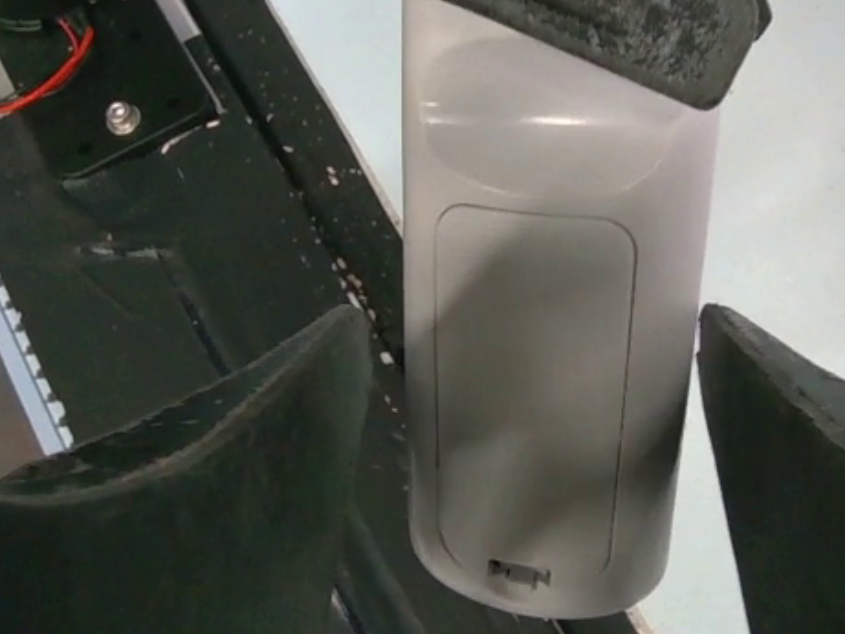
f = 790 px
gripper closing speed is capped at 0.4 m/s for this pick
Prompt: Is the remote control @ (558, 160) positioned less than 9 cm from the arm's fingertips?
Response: Yes

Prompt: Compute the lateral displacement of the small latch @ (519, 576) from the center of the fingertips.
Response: Probably 0.2 cm left.

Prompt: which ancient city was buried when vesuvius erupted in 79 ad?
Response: pompeii

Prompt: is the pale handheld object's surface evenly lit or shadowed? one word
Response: shadowed

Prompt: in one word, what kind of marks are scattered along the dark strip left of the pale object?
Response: specks

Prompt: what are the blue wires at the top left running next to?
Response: the wires at the top left are red, not blue, and they run by a black plate with a screw in it.

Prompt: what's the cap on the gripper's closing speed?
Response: 0.4 m/s

